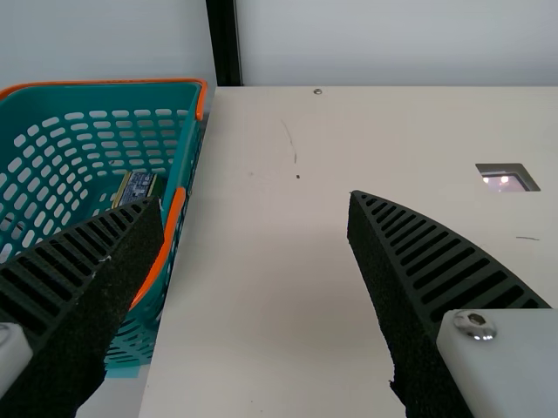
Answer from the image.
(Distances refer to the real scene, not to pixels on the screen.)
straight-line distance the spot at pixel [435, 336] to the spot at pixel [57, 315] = 3.4 in
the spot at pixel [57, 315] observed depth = 3.1 in
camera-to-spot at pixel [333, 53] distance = 22.8 in
